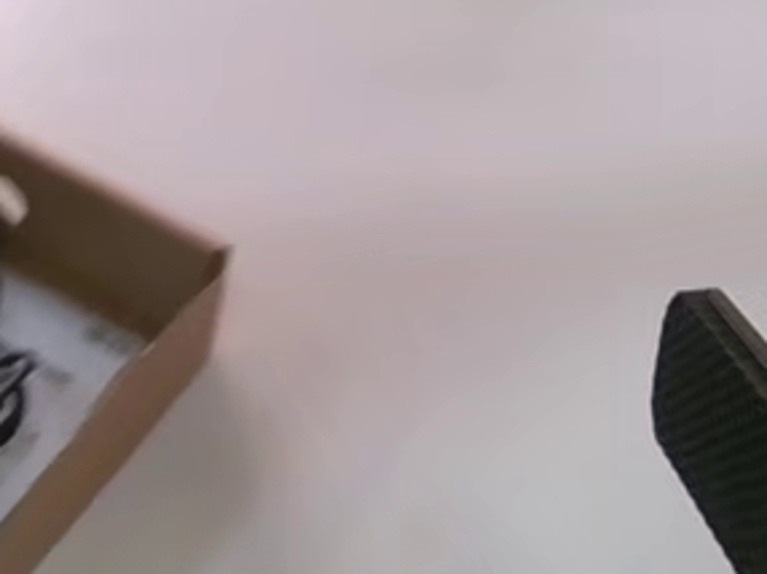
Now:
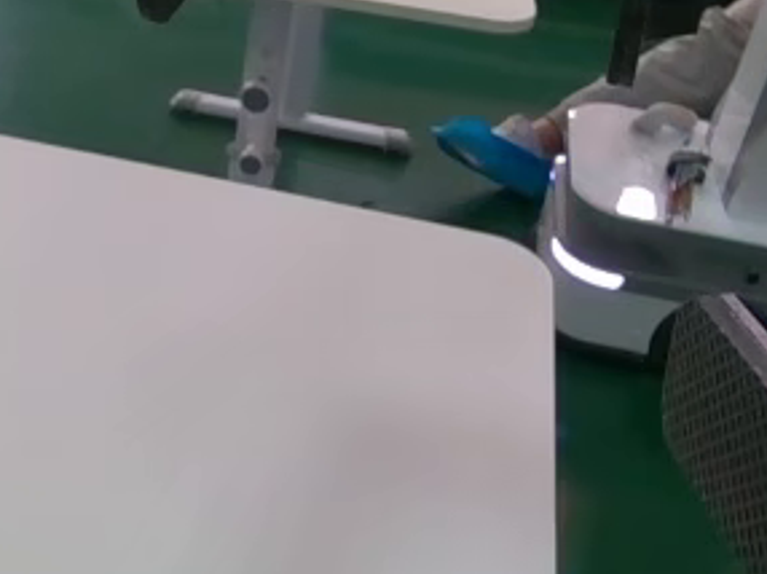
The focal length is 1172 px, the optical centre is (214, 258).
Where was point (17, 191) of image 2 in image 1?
out of view
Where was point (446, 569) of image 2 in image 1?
out of view
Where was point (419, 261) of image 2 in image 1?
out of view
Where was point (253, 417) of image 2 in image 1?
out of view
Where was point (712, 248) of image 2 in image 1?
out of view
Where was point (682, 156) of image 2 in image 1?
out of view
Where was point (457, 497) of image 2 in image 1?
out of view
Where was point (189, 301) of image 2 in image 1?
out of view
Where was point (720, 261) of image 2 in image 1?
out of view
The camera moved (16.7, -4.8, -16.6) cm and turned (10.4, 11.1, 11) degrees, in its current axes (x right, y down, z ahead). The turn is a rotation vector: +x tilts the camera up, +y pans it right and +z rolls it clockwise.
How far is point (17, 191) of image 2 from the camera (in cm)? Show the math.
Match in image 1: out of view, so can't triangulate
Estimated depth ~ 89.4 cm
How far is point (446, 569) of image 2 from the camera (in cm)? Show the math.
Match in image 1: out of view, so can't triangulate
Estimated depth ~ 61.0 cm
